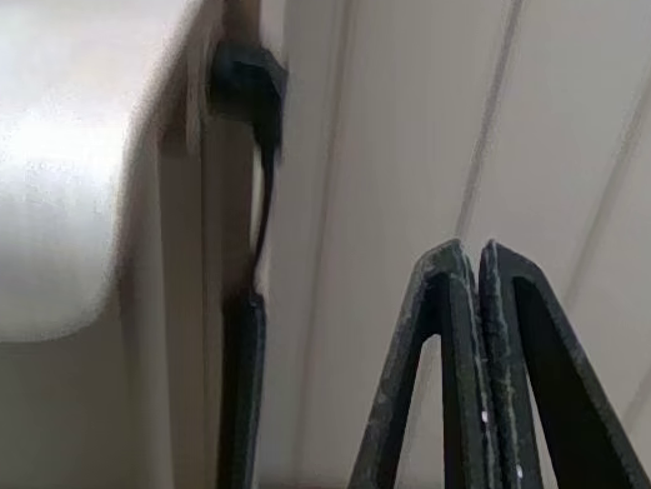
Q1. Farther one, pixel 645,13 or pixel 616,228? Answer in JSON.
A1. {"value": "pixel 616,228"}

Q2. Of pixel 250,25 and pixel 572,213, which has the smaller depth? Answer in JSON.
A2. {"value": "pixel 250,25"}

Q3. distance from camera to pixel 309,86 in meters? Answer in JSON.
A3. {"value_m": 0.568}

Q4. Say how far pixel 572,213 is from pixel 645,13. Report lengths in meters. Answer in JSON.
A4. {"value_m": 0.166}

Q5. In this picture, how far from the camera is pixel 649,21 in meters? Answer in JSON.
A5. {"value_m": 0.521}

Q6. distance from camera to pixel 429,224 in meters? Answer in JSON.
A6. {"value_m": 0.643}

